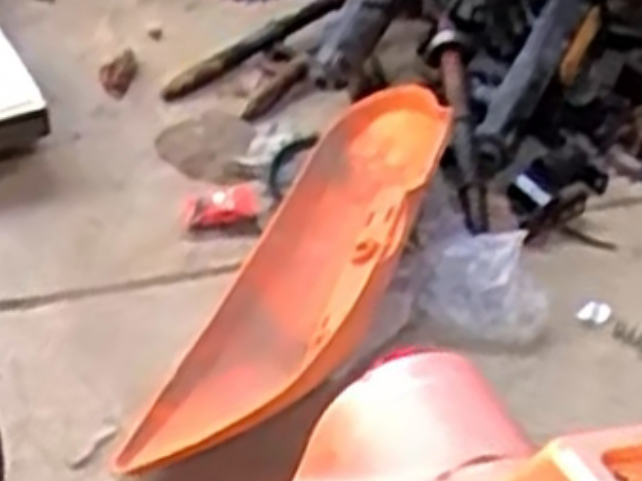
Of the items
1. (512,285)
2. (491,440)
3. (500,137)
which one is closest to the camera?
(491,440)

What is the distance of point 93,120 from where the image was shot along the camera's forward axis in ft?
3.390

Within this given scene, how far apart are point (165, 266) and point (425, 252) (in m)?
0.182

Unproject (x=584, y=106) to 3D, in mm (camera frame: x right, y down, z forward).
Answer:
(201, -101, 1030)

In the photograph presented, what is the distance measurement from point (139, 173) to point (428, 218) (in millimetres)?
223

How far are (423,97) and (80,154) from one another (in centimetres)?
25.9

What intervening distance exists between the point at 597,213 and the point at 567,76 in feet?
0.438

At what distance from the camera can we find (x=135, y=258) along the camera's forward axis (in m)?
0.945

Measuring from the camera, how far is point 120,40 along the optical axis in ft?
3.669

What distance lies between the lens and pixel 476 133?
0.979 metres

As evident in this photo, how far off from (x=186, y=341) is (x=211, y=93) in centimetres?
26.6

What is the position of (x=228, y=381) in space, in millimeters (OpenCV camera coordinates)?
(-56, 85, 817)

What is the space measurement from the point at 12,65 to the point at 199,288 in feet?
0.754

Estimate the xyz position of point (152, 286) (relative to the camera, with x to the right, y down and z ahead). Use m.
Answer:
(-0.113, 0.032, 0.916)

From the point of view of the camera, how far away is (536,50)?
1.062m

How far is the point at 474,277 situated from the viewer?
0.875 meters

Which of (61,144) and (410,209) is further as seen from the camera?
(61,144)

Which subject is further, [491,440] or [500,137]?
[500,137]

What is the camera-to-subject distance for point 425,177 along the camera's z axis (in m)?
0.905

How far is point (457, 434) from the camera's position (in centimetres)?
36.6

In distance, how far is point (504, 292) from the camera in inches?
34.06

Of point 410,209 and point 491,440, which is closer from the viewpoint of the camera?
point 491,440

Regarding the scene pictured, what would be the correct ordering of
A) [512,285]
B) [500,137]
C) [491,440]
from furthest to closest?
[500,137], [512,285], [491,440]
